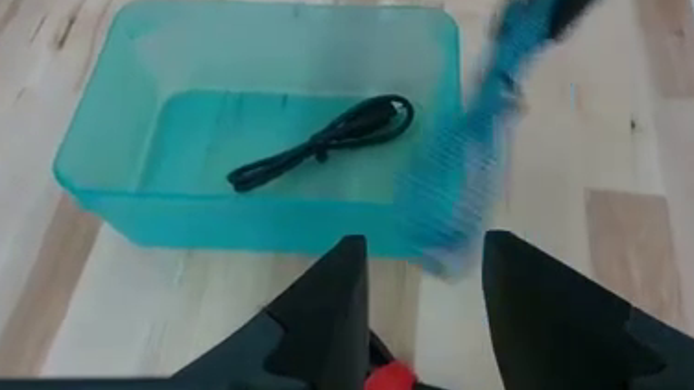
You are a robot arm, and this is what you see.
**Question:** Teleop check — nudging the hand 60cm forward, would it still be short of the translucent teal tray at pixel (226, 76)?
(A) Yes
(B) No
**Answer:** B

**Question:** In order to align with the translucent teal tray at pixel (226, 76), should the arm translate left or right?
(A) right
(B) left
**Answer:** B

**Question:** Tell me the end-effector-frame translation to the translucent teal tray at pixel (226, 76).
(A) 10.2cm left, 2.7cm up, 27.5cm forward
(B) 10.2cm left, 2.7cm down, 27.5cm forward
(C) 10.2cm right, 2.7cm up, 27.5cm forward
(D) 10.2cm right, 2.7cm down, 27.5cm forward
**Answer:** B

